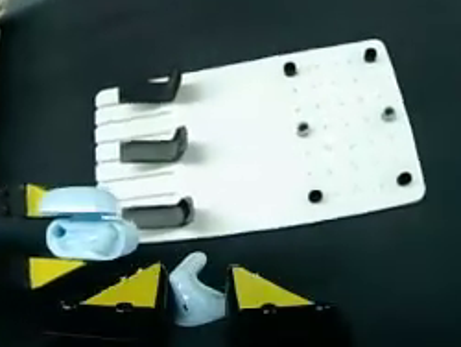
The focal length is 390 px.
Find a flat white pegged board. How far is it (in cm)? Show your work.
Location: (301, 141)
Edges: (237, 64), (269, 229)
Apparent span = √((269 - 237)² + (229 - 64)²) = 168 px
Physical span ≈ 15.7 cm
Distance = focal length × physical span / apparent span = 390 × 15.7 / 168 = 36.4 cm
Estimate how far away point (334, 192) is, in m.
0.31
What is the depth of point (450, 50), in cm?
33.2
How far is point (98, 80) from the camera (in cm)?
41.8
